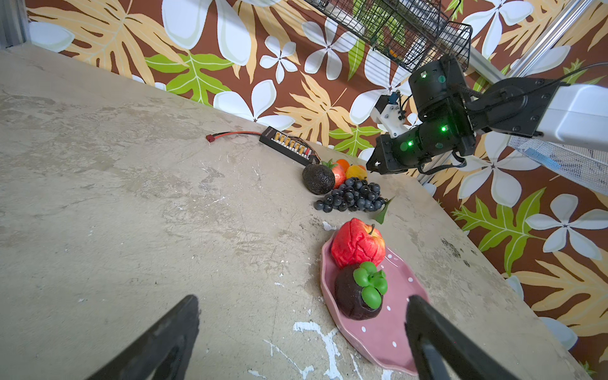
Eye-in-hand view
### Width across the dark fruit at x=317, y=174, please. Roughly is fine. Tell me briefly.
The dark fruit at x=317, y=174: about 3 inches.

